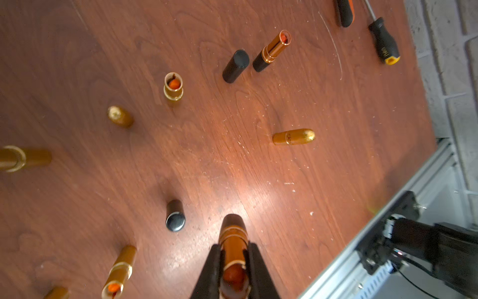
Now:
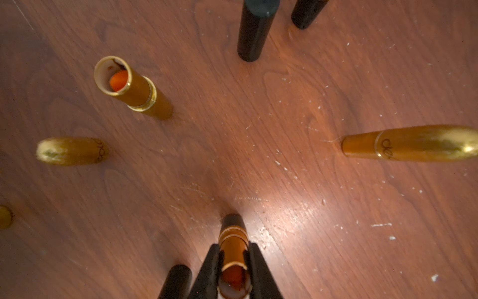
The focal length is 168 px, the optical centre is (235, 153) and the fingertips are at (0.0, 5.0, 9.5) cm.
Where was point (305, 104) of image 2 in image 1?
[256, 112]
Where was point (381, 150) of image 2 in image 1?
[287, 139]
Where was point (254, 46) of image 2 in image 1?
[233, 76]
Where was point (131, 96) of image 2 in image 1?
[177, 92]
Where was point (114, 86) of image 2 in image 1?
[172, 86]
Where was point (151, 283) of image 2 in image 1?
[155, 211]
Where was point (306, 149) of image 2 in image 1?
[255, 137]
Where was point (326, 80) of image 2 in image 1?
[267, 102]
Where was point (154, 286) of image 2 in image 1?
[157, 214]
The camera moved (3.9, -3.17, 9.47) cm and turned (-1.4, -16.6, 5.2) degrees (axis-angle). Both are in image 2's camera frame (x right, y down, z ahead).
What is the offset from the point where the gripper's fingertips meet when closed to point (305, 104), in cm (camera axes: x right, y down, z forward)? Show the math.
Same point in image 1: (256, 112)
Lens distortion: small
Corrected for the turn = (256, 112) rotated by (1.4, 16.6, -5.2) degrees = (305, 100)
Disparity in y = 100 - 104 = -4 px, too small to triangulate
Depth ~ 14.3 cm
Right of the camera ~ 6.0 cm
Down from the camera ~ -3.9 cm
From the fingertips = (right, down, depth) - fingertips = (6.0, -3.9, 14.3) - (0.0, 5.0, 9.5) = (6.0, -8.9, 4.8) cm
Would the fingertips close on that exact spot? no
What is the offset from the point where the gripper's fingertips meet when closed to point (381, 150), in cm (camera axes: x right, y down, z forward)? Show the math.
Same point in image 1: (287, 139)
Lens distortion: small
Corrected for the turn = (287, 139) rotated by (1.4, 16.6, -5.2) degrees = (346, 125)
Disparity in x = 346 - 381 = -35 px
Pixels from centre = 346 - 235 = 111 px
Depth = (focal length * move right - pixels from centre * move ahead) / disparity = (168 * 3.9 - 111 * 9.47) / (-35) = (655.2 - 1051.17) / (-35) = -395.97 / (-35) = 11.3 cm
Right of the camera = (x - centre x) * depth / focal length = (381 - 235) * 11.3 / 168 = 9.8 cm
Down from the camera = (y - centre y) * depth / focal length = (150 - 153) * 11.3 / 168 = -0.2 cm
From the fingertips = (right, down, depth) - fingertips = (9.8, -0.2, 11.3) - (0.0, 5.0, 9.5) = (9.8, -5.2, 1.8) cm
Would the fingertips close on that exact spot? no
